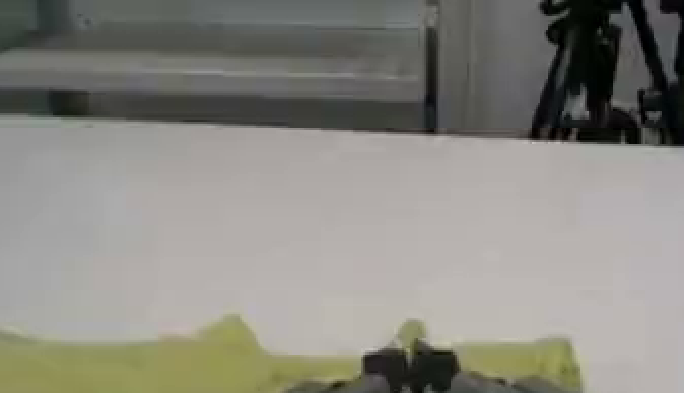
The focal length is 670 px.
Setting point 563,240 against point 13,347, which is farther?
point 563,240

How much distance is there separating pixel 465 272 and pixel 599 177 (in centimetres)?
18.4

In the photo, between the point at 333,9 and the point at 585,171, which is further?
the point at 333,9

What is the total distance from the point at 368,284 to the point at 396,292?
1.8cm

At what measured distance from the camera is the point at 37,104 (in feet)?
5.16

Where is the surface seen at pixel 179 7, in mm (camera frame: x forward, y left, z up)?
(1501, 348, 409)

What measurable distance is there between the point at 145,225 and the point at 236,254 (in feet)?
0.28

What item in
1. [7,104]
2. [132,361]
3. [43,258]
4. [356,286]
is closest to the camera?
[132,361]

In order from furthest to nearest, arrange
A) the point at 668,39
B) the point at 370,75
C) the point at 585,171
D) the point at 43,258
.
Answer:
1. the point at 668,39
2. the point at 370,75
3. the point at 585,171
4. the point at 43,258

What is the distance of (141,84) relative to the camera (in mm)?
1186

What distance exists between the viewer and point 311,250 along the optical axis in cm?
42.6

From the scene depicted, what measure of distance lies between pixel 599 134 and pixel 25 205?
814 millimetres

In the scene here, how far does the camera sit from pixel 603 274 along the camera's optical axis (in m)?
0.38

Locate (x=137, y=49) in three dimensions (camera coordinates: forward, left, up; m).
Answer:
(1.345, 0.394, 0.283)

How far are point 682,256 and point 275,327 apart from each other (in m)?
0.25

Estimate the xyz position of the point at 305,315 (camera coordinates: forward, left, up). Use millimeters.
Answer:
(360, 19, -64)

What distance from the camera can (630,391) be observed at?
0.942ft

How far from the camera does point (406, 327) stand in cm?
33.9

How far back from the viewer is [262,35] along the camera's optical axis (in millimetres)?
1388

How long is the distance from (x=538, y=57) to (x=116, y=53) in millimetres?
862

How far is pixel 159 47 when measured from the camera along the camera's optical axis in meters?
1.36

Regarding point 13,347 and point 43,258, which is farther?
point 43,258

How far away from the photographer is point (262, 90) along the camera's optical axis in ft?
3.66
